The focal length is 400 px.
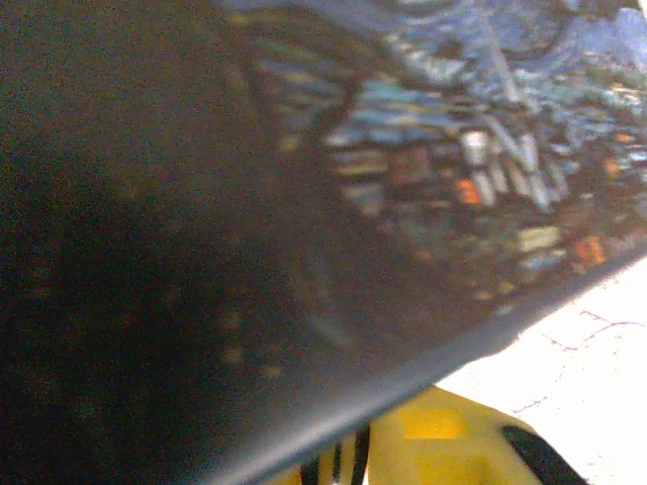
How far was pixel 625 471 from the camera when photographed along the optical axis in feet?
0.56

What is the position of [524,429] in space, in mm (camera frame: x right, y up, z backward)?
(32, -30, -62)

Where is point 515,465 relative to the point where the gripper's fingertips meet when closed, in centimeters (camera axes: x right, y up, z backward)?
(2.4, 0.4, 4.0)

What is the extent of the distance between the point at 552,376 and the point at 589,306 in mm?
52

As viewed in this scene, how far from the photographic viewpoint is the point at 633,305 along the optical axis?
21.5cm

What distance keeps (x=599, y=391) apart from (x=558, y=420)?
38mm

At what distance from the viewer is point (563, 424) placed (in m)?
0.16

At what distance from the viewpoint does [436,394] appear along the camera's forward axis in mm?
75

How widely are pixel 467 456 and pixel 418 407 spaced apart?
0.01 meters

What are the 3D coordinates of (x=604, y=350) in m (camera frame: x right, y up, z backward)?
(0.133, -0.051, -0.187)

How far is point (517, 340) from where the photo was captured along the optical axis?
0.508ft

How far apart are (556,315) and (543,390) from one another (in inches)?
1.41

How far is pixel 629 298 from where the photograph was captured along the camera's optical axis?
8.45 inches

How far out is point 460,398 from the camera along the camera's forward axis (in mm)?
73

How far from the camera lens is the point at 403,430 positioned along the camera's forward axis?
6.7cm

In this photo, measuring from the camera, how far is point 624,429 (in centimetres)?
17.8

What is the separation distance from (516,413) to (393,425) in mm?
101

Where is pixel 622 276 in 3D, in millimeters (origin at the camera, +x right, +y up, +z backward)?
(164, -19, -217)

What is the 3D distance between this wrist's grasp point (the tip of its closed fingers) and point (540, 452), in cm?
4.7

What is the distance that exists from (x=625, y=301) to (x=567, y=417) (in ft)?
0.30
